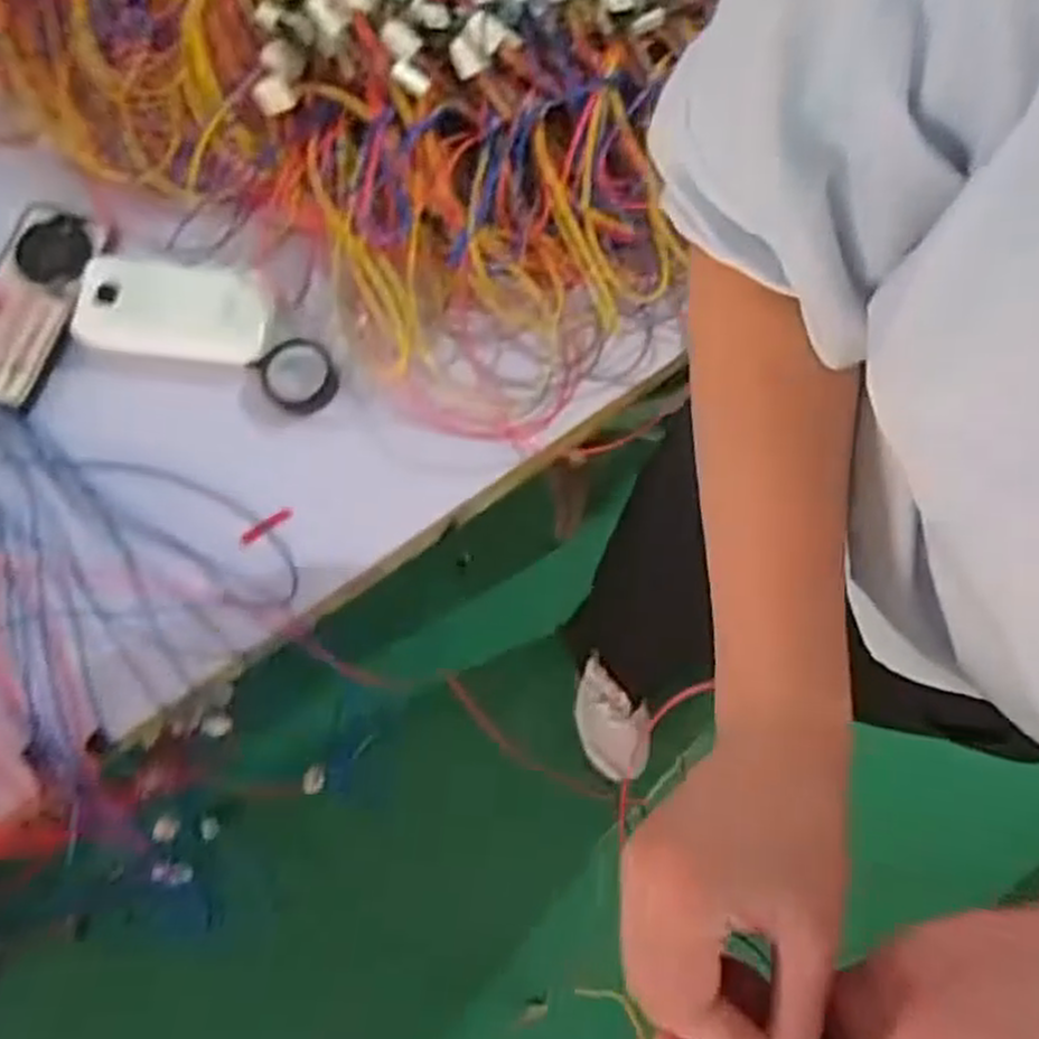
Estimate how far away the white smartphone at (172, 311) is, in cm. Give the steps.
Edges: (77, 297), (271, 323)
Physical size parallel to the image plane ≈ 15.0 cm
Size in the image = √((271 - 77)² + (323 - 297)²) = 196 px
Focal length ≈ 880 px
Depth = focal length × physical size / size in the image = 880 × 15.0 / 196 = 67.3 cm
